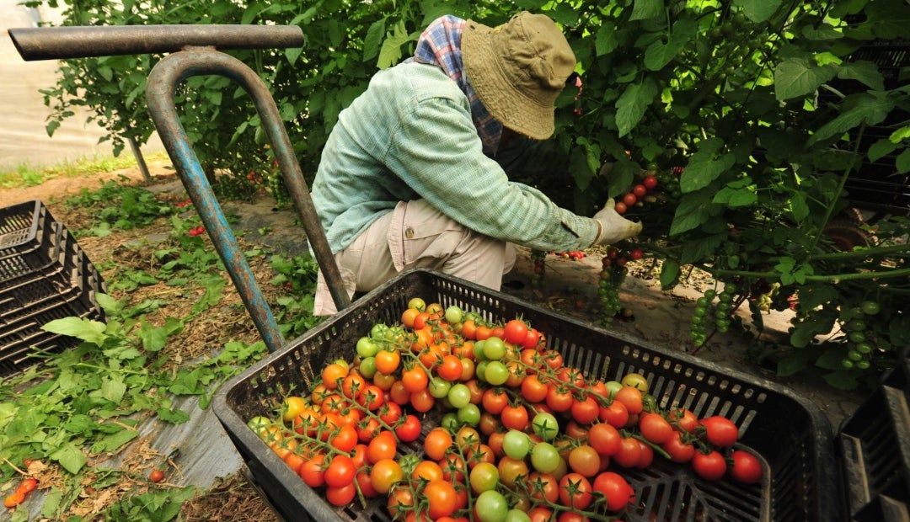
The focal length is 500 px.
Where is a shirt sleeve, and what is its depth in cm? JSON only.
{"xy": [477, 180], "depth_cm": 112.0}
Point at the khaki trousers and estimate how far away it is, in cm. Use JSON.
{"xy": [417, 250], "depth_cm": 128.3}
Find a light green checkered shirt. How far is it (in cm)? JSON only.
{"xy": [429, 167], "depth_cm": 112.2}
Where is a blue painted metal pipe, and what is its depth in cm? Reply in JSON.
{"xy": [203, 186], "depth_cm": 77.7}
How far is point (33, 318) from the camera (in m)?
1.496
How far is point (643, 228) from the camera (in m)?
1.379
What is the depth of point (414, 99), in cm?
106.7
